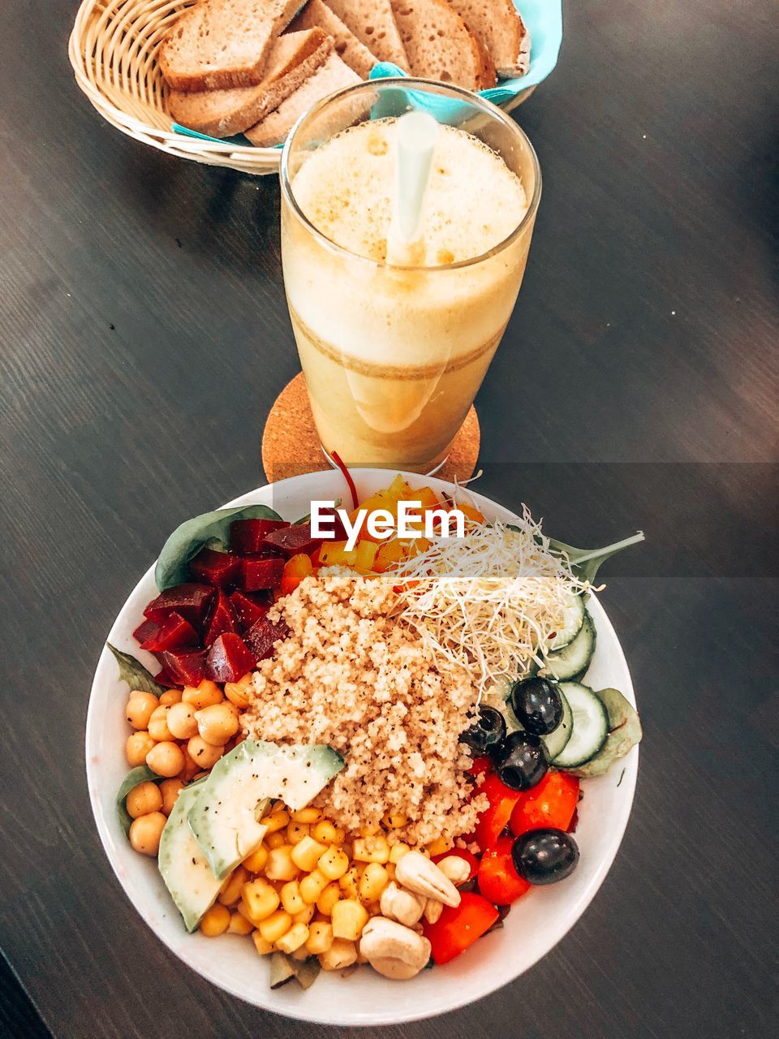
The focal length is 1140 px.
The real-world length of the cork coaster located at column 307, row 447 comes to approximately 3.9 inches.
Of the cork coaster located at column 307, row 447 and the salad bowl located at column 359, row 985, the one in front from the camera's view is the salad bowl.
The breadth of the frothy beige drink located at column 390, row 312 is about 3.4 inches.
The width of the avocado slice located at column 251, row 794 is 1.2 inches.
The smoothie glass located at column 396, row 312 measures 3.3 inches across.
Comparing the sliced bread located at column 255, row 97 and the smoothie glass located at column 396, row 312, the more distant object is the sliced bread.
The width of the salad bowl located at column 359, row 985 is 7.7 inches.
